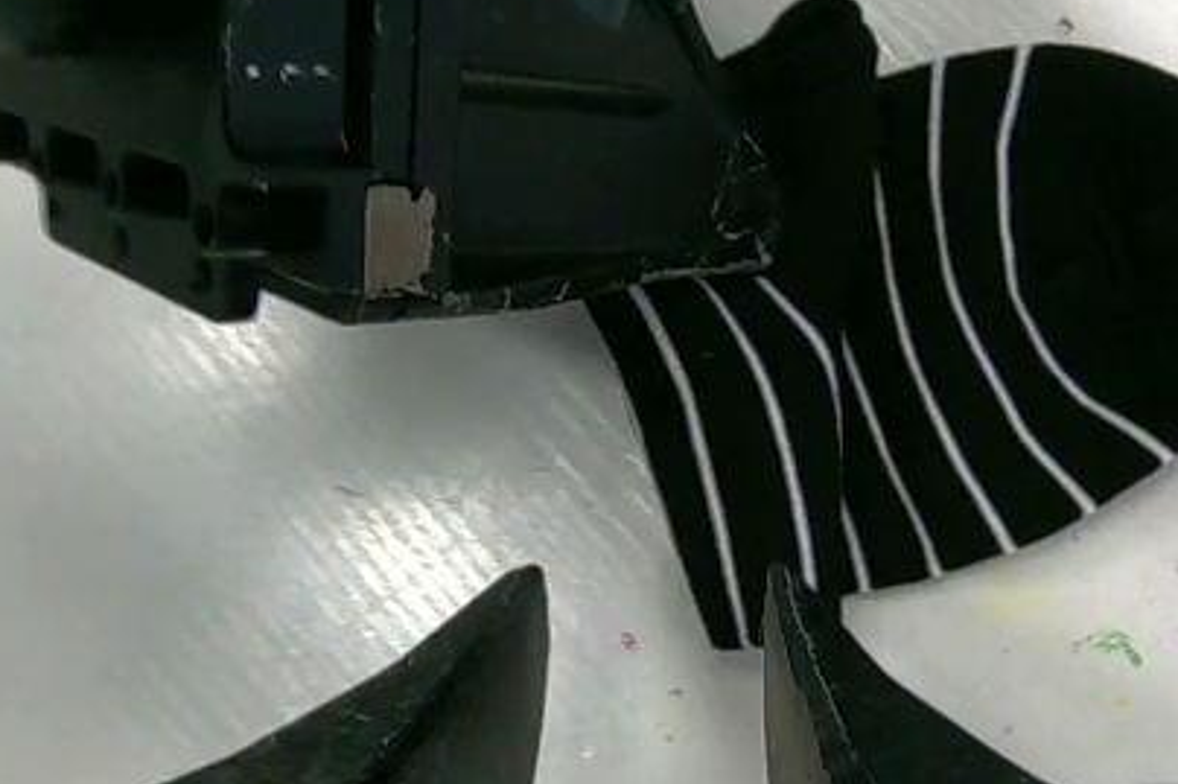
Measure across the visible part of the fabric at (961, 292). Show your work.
True size ≈ 8.7 cm
Endpoints: (862, 17), (1049, 532)
Apparent size = √((1049 − 862)² + (532 − 17)²) = 548 px
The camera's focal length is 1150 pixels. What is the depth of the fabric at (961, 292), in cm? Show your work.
Depth = focal length × true size / apparent size = 1150 × 8.7 / 548 = 18.3 cm
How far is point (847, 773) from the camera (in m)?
0.084
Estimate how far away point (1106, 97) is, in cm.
18.2
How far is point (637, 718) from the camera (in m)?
0.190
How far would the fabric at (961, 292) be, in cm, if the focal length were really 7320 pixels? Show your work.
Depth = focal length × true size / apparent size = 7320 × 8.7 / 548 = 116.2 cm
